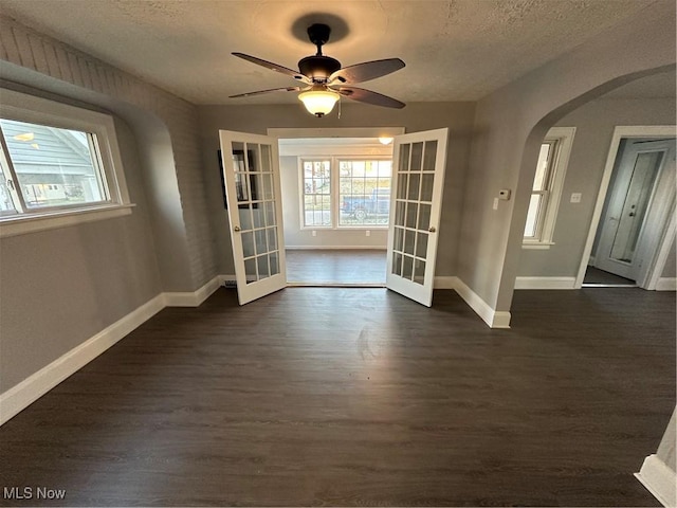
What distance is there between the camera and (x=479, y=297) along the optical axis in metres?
3.12

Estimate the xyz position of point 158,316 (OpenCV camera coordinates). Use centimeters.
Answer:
(-203, 71, 307)

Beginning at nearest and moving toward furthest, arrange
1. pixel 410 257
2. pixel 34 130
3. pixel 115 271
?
pixel 34 130 → pixel 115 271 → pixel 410 257

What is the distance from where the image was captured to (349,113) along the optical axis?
130 inches

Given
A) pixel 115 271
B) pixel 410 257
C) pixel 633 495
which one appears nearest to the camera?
pixel 633 495

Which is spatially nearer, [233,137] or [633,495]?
[633,495]

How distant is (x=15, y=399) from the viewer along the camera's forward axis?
178 centimetres

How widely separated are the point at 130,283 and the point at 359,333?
7.86 ft

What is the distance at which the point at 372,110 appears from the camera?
10.8 ft

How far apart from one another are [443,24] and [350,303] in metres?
2.69

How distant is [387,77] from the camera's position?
2402 millimetres

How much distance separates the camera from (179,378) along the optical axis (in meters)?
2.12

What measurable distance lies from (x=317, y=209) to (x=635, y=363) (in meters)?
5.29

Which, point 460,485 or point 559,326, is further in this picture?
point 559,326

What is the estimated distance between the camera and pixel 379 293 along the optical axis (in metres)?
3.67

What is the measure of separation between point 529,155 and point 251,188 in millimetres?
2906

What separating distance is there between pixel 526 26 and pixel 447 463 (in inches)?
98.3

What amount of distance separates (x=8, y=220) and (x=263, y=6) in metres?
2.04

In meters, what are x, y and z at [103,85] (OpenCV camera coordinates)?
(-1.77, -1.27, 2.06)

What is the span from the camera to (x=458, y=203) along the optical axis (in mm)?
3553

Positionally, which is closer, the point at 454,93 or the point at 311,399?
the point at 311,399

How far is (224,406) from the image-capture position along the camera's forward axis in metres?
1.86

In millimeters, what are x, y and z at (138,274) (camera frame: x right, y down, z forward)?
(-2138, 220, 2914)
